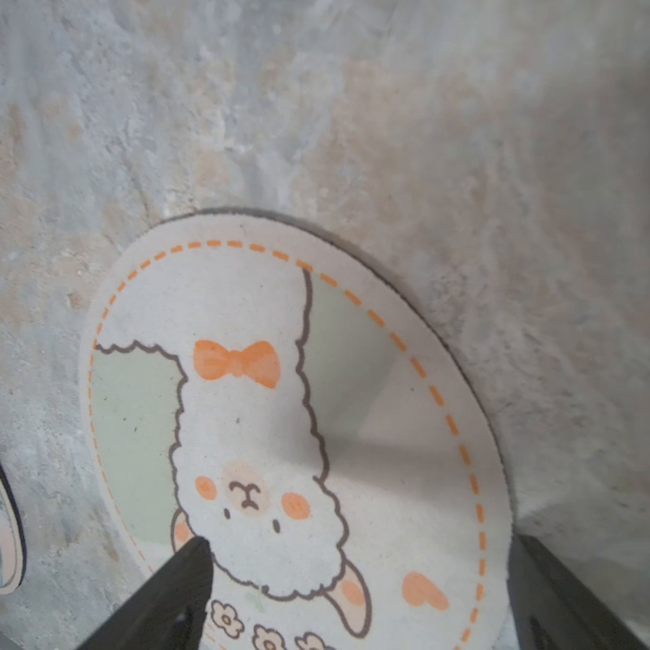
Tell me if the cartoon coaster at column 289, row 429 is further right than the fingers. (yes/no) No
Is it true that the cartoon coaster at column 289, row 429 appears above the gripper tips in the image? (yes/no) Yes
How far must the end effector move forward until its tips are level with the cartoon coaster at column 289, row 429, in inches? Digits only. 1.2
